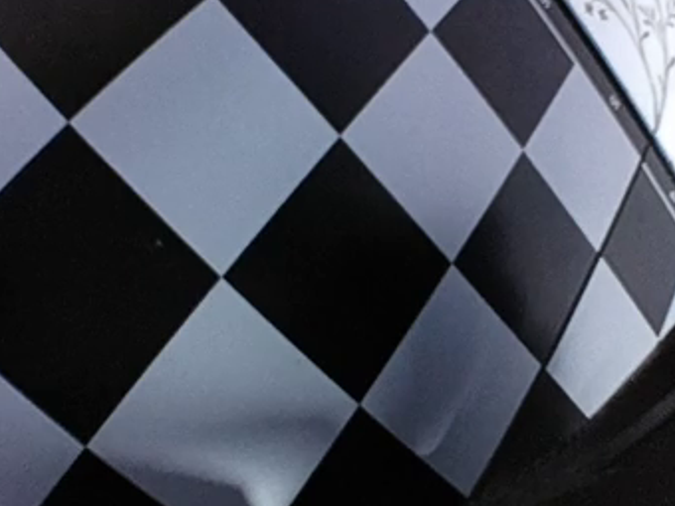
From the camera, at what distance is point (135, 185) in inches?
3.67

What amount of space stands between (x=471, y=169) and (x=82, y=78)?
0.239 feet

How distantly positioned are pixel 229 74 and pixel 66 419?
0.06 meters

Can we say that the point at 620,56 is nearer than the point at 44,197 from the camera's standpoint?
No

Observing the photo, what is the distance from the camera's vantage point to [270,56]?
0.347 ft

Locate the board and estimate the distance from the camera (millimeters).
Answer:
(201, 126), 99 millimeters

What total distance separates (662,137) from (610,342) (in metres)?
0.09

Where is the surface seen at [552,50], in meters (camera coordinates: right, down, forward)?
(0.049, -0.046, 0.143)

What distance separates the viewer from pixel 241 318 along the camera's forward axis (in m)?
0.10

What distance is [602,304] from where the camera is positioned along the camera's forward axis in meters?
0.14

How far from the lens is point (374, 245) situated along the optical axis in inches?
4.48

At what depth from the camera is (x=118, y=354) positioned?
90mm

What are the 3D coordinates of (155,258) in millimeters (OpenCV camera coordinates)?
(-26, 1, 94)

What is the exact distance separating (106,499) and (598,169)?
12.4cm

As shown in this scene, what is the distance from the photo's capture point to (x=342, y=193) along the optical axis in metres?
0.11

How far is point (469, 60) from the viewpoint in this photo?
0.424 feet

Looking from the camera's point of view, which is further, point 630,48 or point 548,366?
point 630,48

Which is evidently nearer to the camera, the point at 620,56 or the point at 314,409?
the point at 314,409
